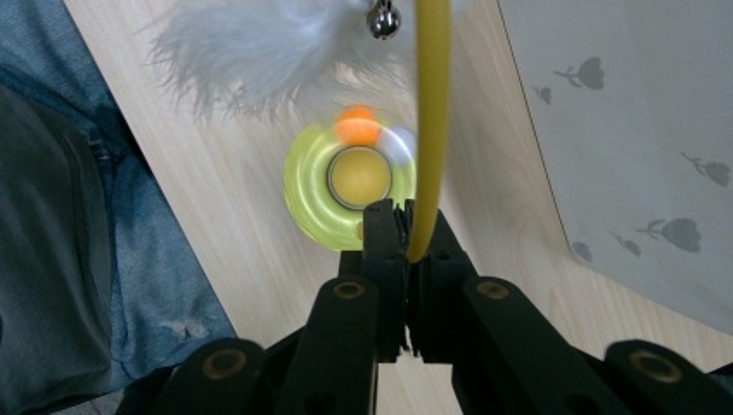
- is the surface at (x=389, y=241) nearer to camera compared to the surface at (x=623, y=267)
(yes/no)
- yes
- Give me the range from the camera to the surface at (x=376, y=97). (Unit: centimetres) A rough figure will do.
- 27 centimetres
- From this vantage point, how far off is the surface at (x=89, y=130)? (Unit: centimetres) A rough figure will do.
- 29 centimetres
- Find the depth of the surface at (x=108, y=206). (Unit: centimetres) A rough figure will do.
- 30 centimetres
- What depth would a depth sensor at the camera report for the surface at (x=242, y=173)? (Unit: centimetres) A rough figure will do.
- 28 centimetres
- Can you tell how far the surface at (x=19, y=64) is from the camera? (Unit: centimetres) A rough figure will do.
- 27 centimetres
